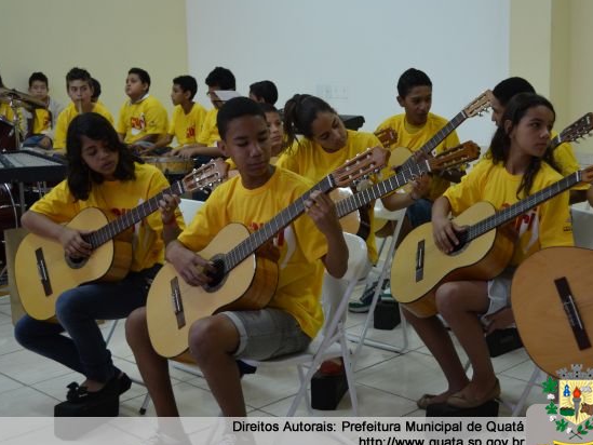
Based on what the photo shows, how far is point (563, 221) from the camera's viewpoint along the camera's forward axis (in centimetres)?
251

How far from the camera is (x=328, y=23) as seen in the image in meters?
6.96

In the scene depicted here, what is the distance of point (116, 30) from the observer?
838 centimetres

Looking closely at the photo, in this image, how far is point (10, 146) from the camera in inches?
190

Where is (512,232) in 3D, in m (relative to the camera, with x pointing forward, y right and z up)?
(2.53, 0.67, -0.03)

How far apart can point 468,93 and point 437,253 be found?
11.7ft

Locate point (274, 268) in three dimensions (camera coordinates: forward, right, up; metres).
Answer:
(2.37, -0.06, -0.13)

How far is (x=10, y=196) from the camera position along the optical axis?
545cm

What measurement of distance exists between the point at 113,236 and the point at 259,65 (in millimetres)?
5179

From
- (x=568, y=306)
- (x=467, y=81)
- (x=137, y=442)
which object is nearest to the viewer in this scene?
(x=568, y=306)

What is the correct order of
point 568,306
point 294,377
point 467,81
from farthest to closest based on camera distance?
1. point 467,81
2. point 294,377
3. point 568,306

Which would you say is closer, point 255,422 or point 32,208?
point 255,422

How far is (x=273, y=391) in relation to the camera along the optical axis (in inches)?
121

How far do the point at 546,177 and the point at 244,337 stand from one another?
3.51 feet

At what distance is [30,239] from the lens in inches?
120

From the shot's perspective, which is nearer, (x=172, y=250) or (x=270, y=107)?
(x=172, y=250)

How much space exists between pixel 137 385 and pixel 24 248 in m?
0.70

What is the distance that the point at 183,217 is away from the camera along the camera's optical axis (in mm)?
2943

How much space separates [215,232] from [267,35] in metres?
5.37

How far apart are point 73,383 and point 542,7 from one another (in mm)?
3856

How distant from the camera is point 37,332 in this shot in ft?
9.69

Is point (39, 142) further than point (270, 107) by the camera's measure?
Yes

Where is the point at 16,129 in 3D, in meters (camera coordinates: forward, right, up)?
(4.81, -1.66, 0.56)
